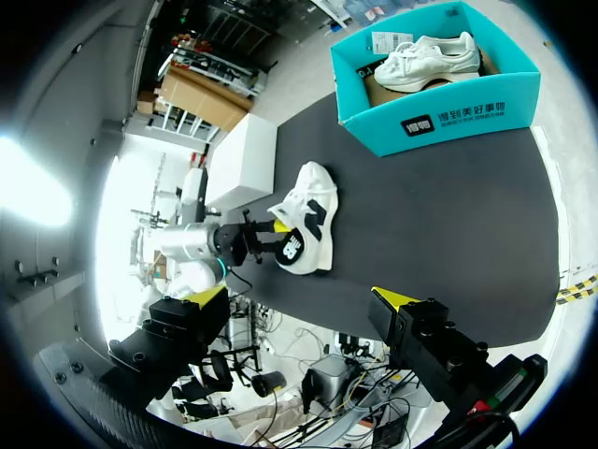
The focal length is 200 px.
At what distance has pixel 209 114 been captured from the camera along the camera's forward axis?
119.52 inches

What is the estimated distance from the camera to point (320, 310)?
1.573 ft

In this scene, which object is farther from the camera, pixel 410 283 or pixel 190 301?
pixel 410 283

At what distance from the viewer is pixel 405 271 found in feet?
1.122

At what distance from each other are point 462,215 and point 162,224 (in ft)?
7.083

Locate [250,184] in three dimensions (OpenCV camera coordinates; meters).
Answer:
(-0.166, -0.121, 0.641)

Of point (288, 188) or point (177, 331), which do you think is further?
point (288, 188)

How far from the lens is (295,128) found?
0.670 meters

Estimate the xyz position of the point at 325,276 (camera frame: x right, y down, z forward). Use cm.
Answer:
(6.4, 14.1, 48.6)

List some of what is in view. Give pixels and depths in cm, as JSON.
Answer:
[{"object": "sneaker", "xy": [304, 225], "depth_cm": 43.7}, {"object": "shoebox", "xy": [439, 116], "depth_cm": 23.6}]

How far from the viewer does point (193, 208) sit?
5.474 ft

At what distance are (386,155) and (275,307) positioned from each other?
0.560m

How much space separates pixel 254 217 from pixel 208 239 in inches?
13.65

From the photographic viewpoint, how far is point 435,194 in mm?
316

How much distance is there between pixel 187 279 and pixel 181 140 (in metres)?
5.091

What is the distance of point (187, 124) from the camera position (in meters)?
4.137

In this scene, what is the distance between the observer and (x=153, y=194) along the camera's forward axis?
127.09 inches

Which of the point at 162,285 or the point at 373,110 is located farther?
the point at 162,285
